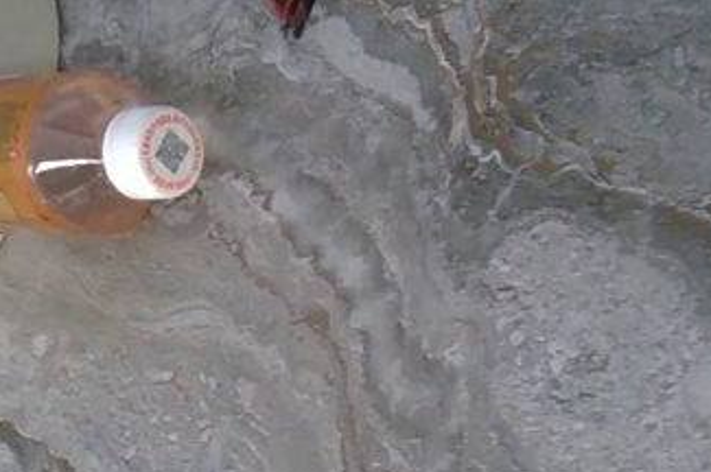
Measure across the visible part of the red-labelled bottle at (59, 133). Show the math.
Actual size ≈ 5.4 cm
Edges: (59, 73), (59, 230)
Apparent size = 230 - 73 = 157 px
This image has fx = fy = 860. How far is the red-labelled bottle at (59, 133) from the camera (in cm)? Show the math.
Depth = focal length · actual size / apparent size = 860 · 5.4 / 157 = 29.6 cm
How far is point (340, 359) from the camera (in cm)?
24.8
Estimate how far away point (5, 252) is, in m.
0.40
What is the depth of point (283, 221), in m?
0.28
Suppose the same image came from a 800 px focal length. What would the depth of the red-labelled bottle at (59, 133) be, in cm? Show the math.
Depth = focal length · actual size / apparent size = 800 · 5.4 / 157 = 27.5 cm
